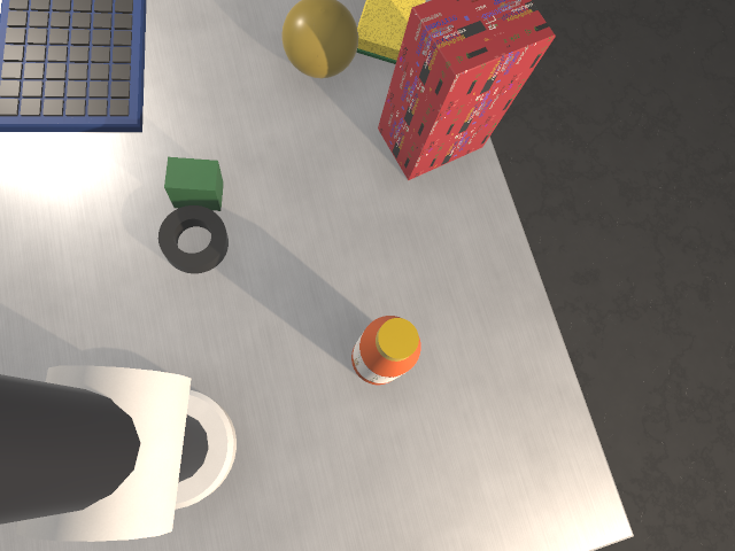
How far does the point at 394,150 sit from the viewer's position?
1.838ft

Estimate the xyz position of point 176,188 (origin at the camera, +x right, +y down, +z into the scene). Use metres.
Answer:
(-0.162, -0.073, 0.483)

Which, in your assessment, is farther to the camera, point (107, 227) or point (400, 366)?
point (107, 227)

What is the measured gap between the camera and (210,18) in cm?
58.5

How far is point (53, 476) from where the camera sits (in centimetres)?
20.1

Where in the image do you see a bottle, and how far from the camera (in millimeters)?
(386, 350), 409 millimeters

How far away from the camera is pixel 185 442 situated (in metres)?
0.342

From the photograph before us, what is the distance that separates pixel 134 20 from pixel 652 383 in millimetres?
1173

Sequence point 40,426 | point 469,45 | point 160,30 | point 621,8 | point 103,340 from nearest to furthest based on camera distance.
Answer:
point 40,426, point 469,45, point 103,340, point 160,30, point 621,8

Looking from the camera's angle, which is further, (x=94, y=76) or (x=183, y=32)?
(x=183, y=32)

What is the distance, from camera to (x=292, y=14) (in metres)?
0.527

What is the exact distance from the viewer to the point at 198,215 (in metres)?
0.505

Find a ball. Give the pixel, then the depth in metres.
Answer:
[319,37], 0.518 metres

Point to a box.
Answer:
(458, 77)

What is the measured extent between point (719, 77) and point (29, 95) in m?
1.599

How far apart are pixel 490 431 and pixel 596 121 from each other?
1123 millimetres

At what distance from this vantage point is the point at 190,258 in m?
0.493

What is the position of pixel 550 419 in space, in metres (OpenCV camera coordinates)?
(0.165, 0.130, 0.514)

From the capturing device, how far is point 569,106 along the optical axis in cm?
139.7

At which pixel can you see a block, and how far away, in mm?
(194, 183), 486 mm

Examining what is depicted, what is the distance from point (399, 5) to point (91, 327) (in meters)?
0.433
